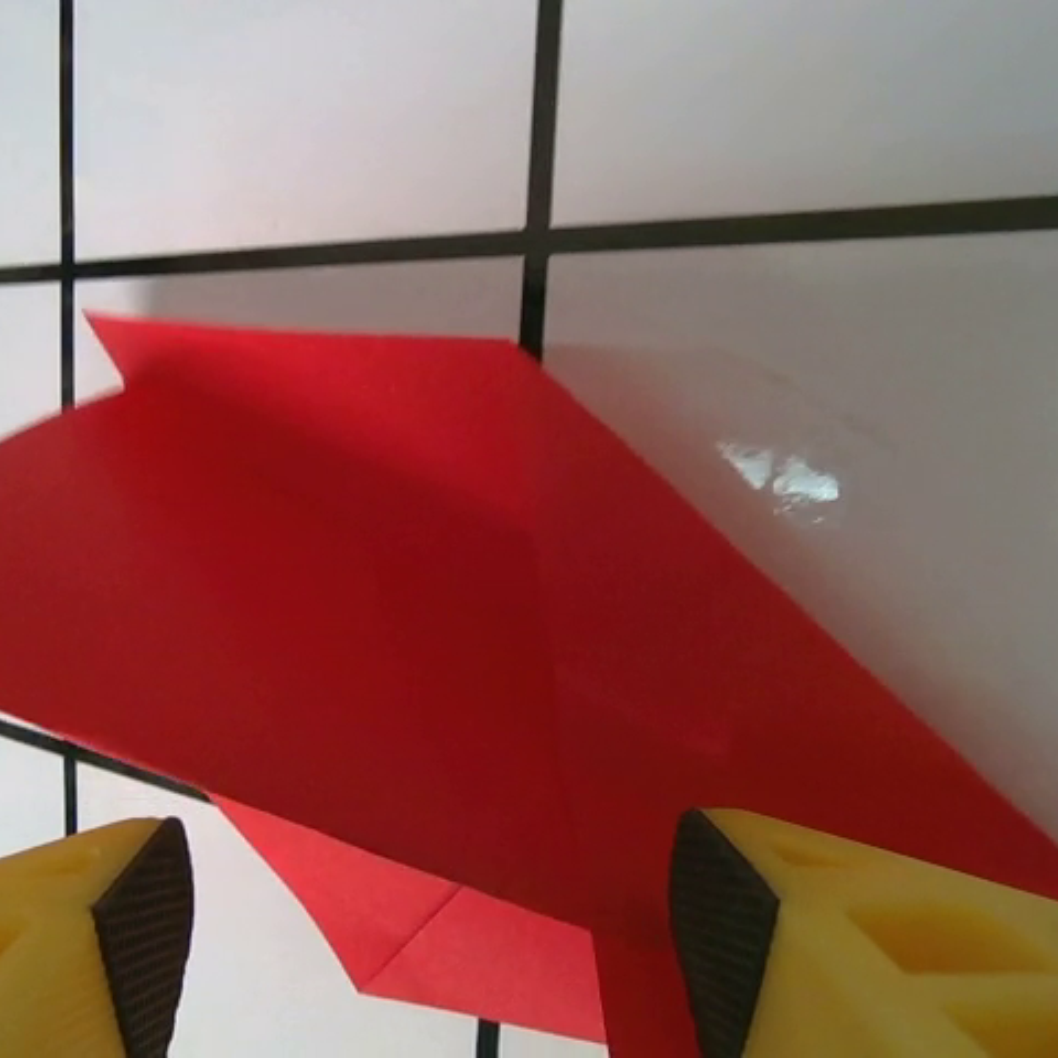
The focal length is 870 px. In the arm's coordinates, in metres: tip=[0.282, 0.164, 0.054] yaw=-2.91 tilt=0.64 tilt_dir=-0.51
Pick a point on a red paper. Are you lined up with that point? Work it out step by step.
Red paper: at (391, 541)
Spot straight below the gripper: (543, 771)
Error right in the image ~ -0.028 m
Error up in the image ~ 0.032 m
Image right, in the arm's axes = (cos(yaw), sin(yaw)) = (cos(-2.91), sin(-2.91)) = (-0.973, -0.230)
Image up, in the arm's axes = (-sin(yaw), cos(yaw)) = (0.230, -0.973)
Move = error right * image right + error up * image up = -0.028 * (-0.973, -0.230) + 0.032 * (0.230, -0.973) = (0.035, -0.025) m
Goal = tip + move = (0.282, 0.164) + (0.035, -0.025) = (0.317, 0.139) m
Length of the move = sqrt(0.035**2 + (-0.025)**2) = 0.043 m
Lined up (within 0.02 m)? 0.043 >= 0.02, so no
